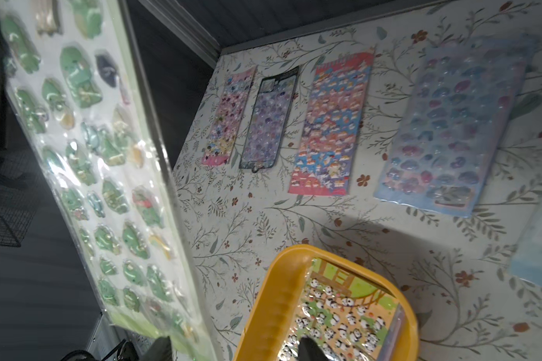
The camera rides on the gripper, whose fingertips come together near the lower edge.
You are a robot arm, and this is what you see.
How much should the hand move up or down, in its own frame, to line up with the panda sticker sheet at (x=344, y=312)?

Down: 5.6 inches.

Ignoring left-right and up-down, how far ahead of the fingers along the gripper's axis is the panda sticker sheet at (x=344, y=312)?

5.8 inches.

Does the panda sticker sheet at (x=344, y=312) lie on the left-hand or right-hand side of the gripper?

Right.

